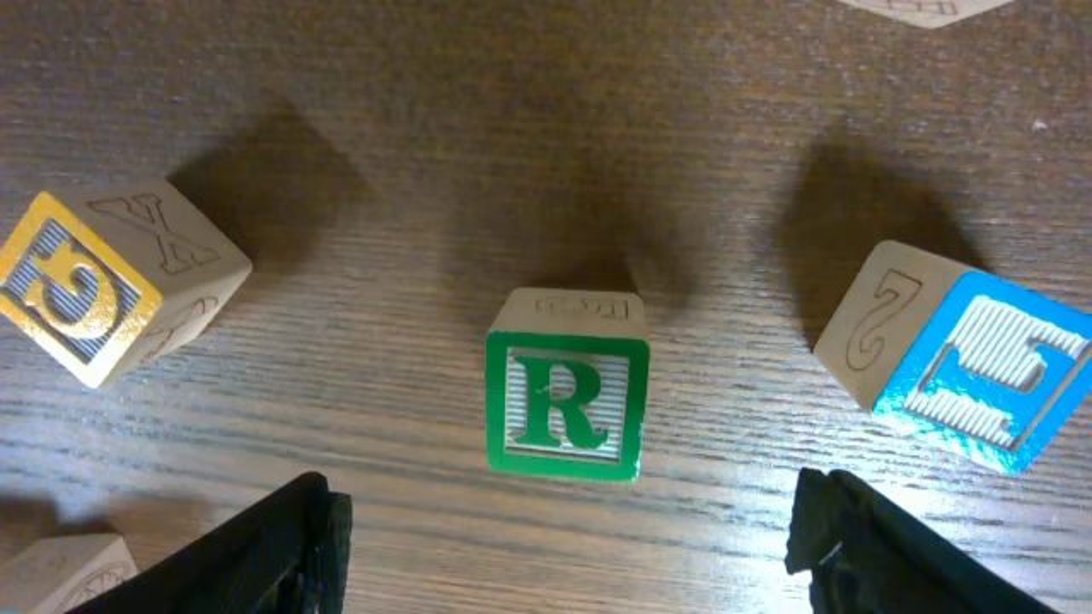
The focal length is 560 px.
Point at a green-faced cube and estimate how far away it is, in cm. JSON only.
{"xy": [567, 341], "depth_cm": 10.2}
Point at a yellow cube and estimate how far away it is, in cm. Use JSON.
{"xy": [123, 270], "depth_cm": 10.7}
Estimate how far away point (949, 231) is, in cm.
11.7
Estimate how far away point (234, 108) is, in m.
0.128
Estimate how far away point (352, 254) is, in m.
0.134
